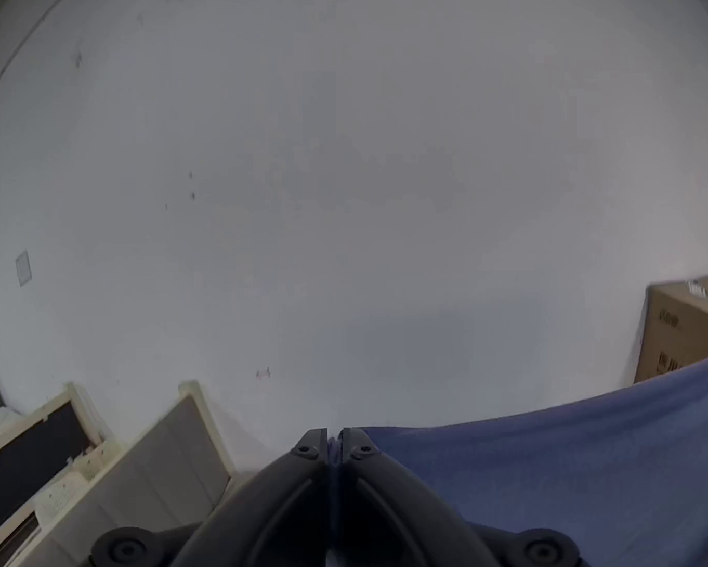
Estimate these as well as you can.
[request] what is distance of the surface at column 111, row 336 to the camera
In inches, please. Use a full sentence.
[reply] The camera is separated from the surface at column 111, row 336 by 35.0 in.
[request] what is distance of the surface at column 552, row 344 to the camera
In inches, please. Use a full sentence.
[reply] The camera is separated from the surface at column 552, row 344 by 27.4 in.
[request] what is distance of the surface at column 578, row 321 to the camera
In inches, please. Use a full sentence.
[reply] The camera is separated from the surface at column 578, row 321 by 26.5 in.
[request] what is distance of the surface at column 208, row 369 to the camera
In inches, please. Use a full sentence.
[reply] The camera is separated from the surface at column 208, row 369 by 33.3 in.
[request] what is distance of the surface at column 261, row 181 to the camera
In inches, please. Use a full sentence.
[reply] The camera is separated from the surface at column 261, row 181 by 27.7 in.
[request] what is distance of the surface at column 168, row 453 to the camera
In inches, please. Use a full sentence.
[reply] The camera is separated from the surface at column 168, row 453 by 24.3 in.
